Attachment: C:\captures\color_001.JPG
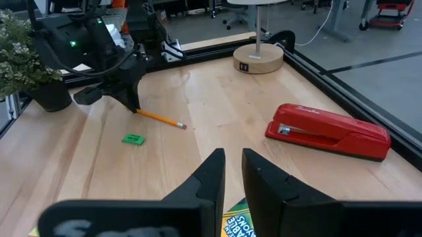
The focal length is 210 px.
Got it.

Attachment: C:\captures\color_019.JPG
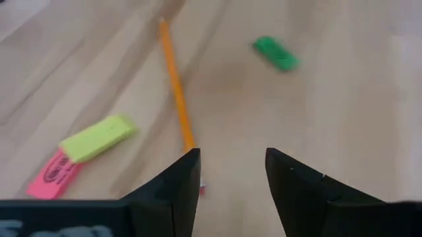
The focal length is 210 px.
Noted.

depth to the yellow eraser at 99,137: 16 centimetres
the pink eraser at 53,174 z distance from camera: 15 centimetres
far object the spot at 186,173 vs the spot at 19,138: the spot at 19,138
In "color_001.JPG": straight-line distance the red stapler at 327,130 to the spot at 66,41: 42 centimetres
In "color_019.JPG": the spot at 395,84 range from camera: 21 centimetres
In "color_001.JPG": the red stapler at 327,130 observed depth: 33 centimetres
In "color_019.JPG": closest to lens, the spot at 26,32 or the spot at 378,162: the spot at 378,162
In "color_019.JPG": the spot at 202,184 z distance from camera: 16 centimetres
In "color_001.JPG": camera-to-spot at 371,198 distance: 28 centimetres
